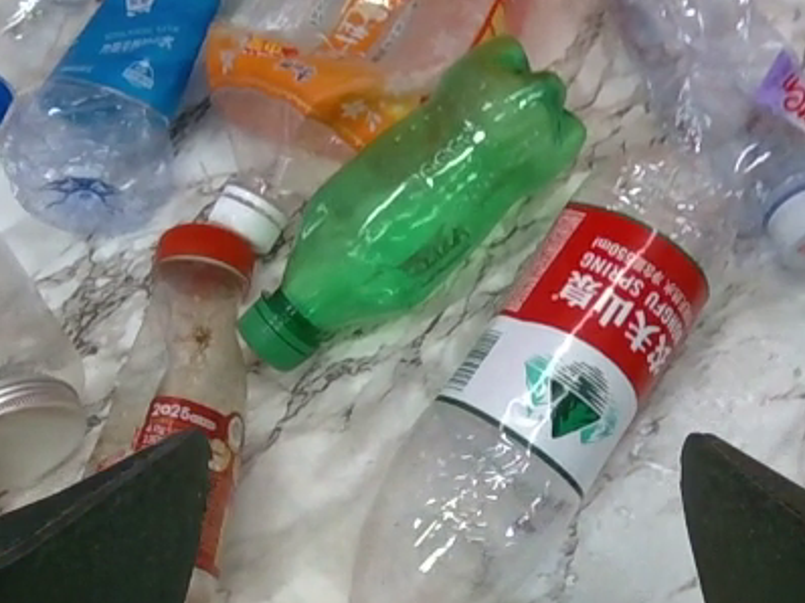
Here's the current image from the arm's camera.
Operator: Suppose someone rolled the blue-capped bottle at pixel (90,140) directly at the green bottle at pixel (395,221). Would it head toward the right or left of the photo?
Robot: right
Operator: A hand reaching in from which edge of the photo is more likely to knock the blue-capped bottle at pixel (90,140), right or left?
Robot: left
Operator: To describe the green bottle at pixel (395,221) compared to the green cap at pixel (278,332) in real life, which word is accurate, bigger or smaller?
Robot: bigger
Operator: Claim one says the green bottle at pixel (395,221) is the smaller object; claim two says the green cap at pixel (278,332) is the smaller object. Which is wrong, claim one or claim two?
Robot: claim one
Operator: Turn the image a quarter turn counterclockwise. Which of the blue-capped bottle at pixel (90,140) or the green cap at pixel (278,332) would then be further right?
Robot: the green cap
